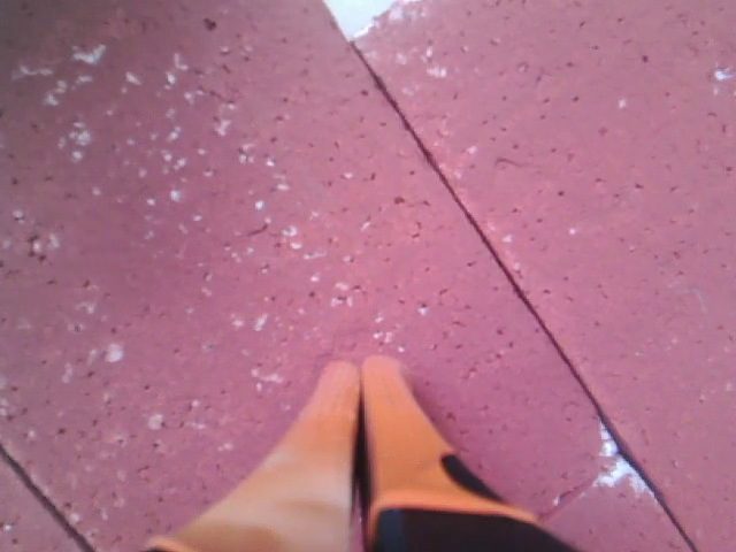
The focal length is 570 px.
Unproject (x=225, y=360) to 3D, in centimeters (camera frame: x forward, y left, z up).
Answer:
(13.7, 3.4, -2.6)

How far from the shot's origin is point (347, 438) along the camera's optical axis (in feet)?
0.279

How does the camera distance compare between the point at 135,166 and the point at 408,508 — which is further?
the point at 135,166

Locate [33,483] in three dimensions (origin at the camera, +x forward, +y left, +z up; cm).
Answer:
(13.5, 7.8, -5.5)

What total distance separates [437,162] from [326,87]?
0.032 m

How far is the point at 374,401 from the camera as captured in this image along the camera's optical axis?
96 mm

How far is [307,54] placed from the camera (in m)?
0.133

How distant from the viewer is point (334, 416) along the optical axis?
0.090 metres

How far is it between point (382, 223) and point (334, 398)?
0.054 meters

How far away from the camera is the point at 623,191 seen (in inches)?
5.70

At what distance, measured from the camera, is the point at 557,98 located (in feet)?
0.463

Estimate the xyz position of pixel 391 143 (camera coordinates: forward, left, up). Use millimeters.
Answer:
(137, -6, 26)

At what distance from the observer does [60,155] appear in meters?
0.129

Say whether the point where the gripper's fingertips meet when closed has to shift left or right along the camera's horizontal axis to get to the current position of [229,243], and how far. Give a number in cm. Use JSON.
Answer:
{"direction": "left", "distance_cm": 3.2}

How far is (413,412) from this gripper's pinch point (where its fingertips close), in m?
0.029

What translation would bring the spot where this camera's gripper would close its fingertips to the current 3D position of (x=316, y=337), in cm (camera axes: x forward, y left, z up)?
(1.8, 1.2, 1.1)

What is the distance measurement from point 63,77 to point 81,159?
0.018 metres

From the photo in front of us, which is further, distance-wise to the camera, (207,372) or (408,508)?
(207,372)

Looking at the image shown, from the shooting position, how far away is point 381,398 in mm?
96

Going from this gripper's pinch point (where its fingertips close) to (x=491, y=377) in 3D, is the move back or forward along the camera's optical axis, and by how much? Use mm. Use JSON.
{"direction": "forward", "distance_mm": 25}

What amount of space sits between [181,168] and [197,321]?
36mm

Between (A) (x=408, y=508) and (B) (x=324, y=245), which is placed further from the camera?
(B) (x=324, y=245)

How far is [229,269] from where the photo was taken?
5.31 inches

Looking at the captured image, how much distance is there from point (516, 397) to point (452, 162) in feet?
0.204

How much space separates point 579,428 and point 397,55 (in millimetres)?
105
